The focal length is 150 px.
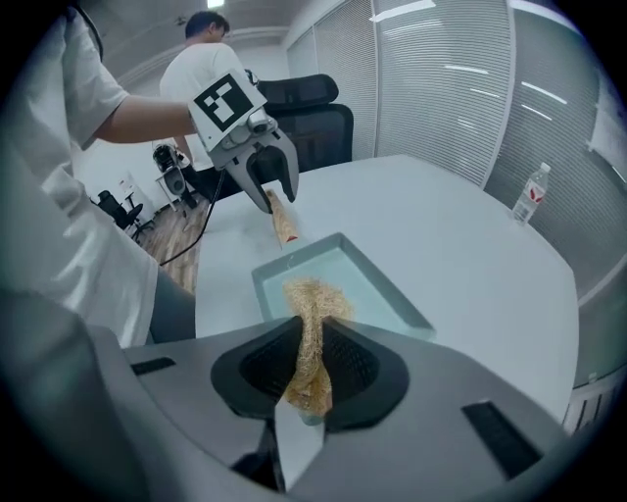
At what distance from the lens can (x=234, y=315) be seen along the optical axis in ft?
0.56

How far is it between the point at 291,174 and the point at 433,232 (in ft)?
0.88

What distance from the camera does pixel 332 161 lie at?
0.58 m

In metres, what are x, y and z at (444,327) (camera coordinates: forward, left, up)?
(0.126, -0.147, -0.091)

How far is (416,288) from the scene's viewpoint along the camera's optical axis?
167mm

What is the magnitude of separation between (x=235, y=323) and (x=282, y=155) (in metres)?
0.24

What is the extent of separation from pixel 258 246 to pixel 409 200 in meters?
0.34

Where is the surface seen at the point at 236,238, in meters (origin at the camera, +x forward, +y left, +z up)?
(0.273, 0.157, 0.019)

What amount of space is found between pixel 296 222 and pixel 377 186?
0.24m

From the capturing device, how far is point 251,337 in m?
0.07

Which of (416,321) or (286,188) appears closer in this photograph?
(416,321)

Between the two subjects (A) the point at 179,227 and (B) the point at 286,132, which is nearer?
(B) the point at 286,132

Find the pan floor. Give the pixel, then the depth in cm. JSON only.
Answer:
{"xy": [372, 285], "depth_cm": 18.0}

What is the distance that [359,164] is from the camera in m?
0.50

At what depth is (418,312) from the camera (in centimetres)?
12.4

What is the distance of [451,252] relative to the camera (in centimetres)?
19.6

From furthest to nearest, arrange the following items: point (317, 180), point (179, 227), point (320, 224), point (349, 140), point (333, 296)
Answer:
1. point (179, 227)
2. point (349, 140)
3. point (317, 180)
4. point (320, 224)
5. point (333, 296)

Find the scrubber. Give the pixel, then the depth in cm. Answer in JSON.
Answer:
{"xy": [308, 304], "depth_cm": 10.9}

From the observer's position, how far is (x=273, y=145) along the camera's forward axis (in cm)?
18.3
